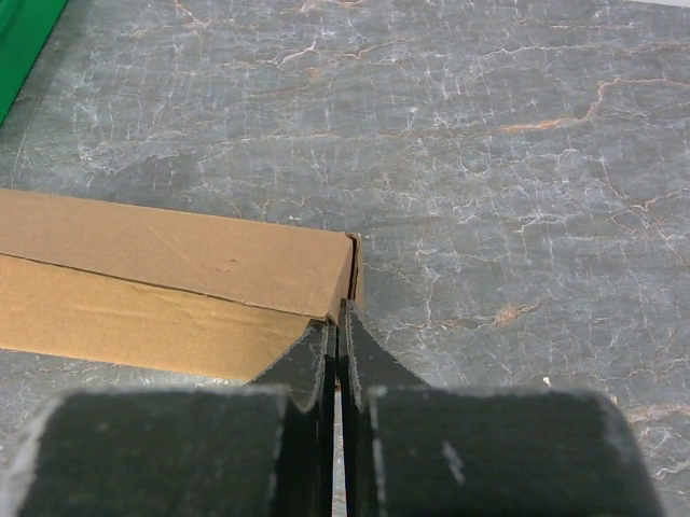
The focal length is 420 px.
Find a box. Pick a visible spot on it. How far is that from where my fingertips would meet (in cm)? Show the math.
Where the fingertips would meet: at (336, 310), depth ~ 14.9 cm
Box: at (164, 290), depth ~ 14.8 cm
Forward = object depth - fingertip depth = 14.8 - 14.9 = -0.1 cm
Right of the fingertips ~ -6.1 cm
Down from the fingertips ~ -0.7 cm
Total distance = sqrt(forward**2 + right**2 + down**2) = sqrt((-0.1)**2 + (-6.1)**2 + (-0.7)**2) = 6.1 cm
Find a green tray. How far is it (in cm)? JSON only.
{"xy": [27, 21], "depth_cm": 40.3}
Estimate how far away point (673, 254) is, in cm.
33.7
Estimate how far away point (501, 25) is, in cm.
40.8
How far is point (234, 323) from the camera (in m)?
0.144
